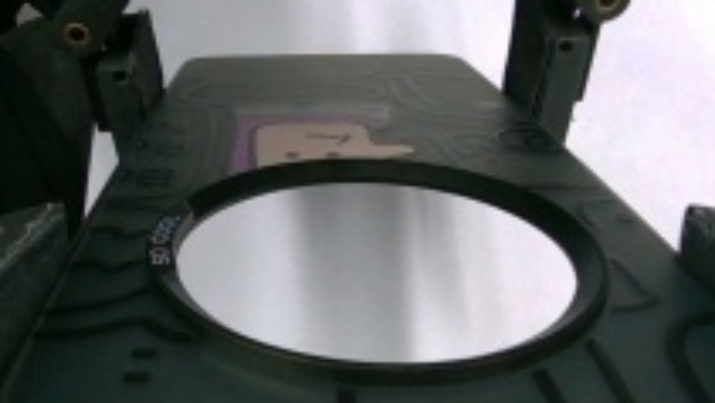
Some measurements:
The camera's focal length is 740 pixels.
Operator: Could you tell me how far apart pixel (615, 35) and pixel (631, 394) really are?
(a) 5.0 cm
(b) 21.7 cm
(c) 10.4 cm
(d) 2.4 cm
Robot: b
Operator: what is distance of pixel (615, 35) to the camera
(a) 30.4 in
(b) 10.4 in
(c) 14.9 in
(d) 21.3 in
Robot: b
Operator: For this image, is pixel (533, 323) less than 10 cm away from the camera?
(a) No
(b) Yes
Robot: a
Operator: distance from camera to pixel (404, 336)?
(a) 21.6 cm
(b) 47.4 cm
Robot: a
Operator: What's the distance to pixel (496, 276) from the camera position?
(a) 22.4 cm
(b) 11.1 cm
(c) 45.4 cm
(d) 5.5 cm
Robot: a
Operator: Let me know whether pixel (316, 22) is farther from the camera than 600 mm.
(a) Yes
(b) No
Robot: b
